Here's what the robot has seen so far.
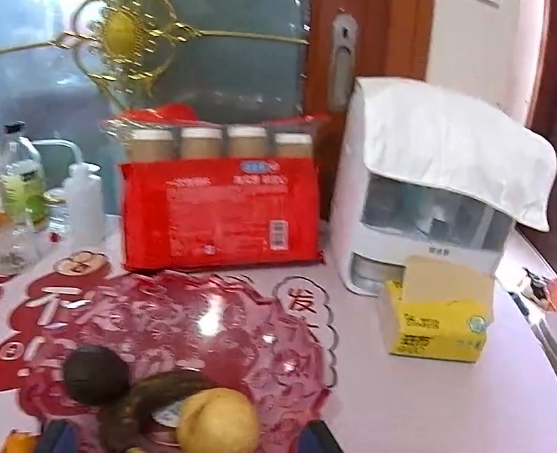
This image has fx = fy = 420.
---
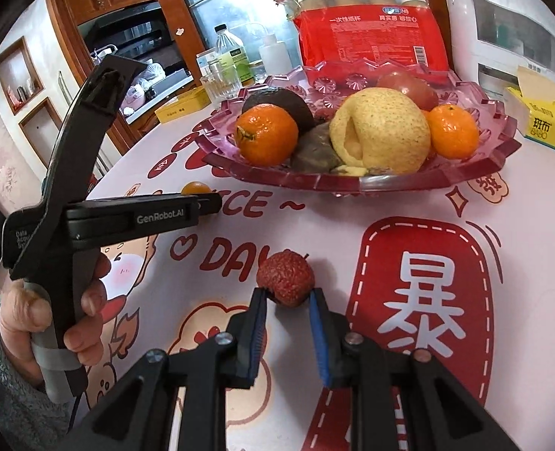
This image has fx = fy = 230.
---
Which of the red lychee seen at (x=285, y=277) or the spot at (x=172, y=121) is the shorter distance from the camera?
the red lychee seen at (x=285, y=277)
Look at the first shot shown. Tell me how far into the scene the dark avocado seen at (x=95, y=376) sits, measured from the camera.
31.0 cm
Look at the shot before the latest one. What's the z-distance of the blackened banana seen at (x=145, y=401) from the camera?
33.8 cm
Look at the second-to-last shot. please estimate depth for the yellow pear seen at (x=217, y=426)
28.0 cm
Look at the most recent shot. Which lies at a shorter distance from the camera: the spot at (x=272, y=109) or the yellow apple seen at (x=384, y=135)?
the yellow apple seen at (x=384, y=135)
